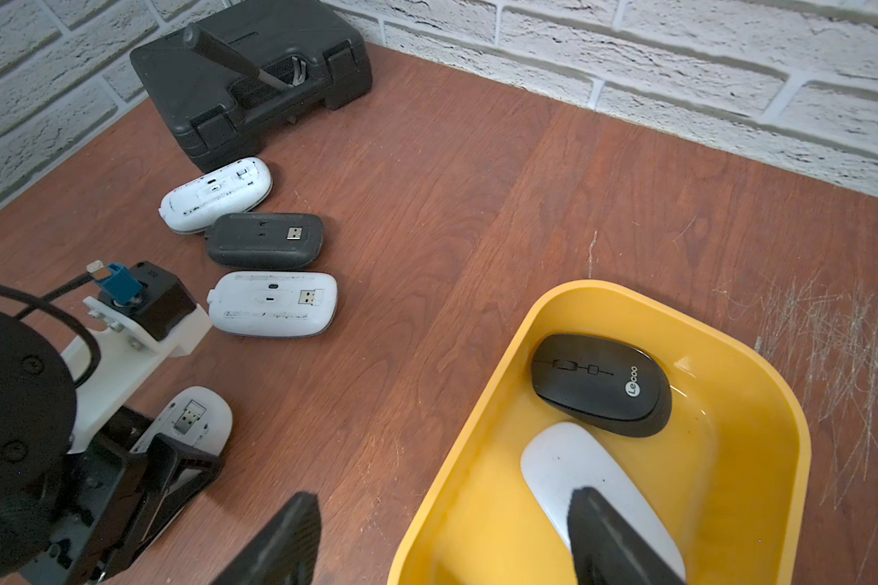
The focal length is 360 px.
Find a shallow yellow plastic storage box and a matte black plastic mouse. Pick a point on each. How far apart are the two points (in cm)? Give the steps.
Shallow yellow plastic storage box: at (483, 567), depth ≈ 23.2 cm
Matte black plastic mouse: at (596, 378), depth ≈ 25.0 cm
Difference in the image plane ≈ 13.8 cm
Depth difference = 25.0 − 23.2 = 1.8 cm
Total distance = √(difference in the image plane² + depth difference²) = √(13.8² + 1.8²) = 13.9 cm
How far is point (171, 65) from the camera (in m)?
0.400
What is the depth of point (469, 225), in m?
0.360
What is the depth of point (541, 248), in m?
0.343
